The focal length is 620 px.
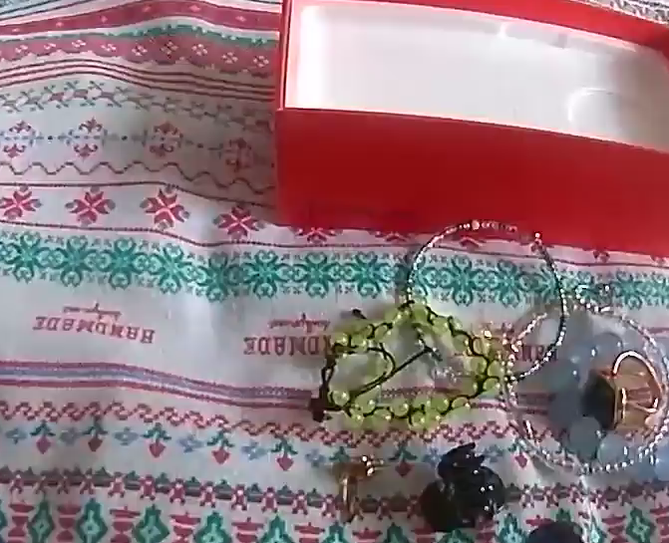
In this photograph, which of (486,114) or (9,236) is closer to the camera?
(9,236)

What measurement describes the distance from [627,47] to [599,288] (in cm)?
11.5

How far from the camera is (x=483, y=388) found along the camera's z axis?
0.191 metres

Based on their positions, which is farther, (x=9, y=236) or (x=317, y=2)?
(x=317, y=2)

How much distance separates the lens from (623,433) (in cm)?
18.9

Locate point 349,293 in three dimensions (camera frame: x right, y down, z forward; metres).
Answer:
(0.005, 0.007, 0.205)

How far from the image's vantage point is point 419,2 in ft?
0.786

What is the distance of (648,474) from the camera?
0.590 ft

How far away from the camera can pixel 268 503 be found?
0.539 ft

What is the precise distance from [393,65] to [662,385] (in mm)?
152

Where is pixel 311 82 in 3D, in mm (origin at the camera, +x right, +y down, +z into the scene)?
(-7, -67, 210)

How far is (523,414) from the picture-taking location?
18.9 cm

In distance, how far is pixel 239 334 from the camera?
0.654 ft

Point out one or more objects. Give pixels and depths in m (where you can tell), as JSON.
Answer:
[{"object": "blue bead bracelet", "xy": [646, 415]}, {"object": "green bead bracelet", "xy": [411, 367]}, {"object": "black clip", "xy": [462, 496], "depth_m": 0.159}, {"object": "open red box", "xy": [498, 177], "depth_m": 0.200}]

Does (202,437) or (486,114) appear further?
(486,114)

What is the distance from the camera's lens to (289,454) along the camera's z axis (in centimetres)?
17.5

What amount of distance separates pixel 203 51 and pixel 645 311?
8.50 inches

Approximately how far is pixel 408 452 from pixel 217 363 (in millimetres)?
67
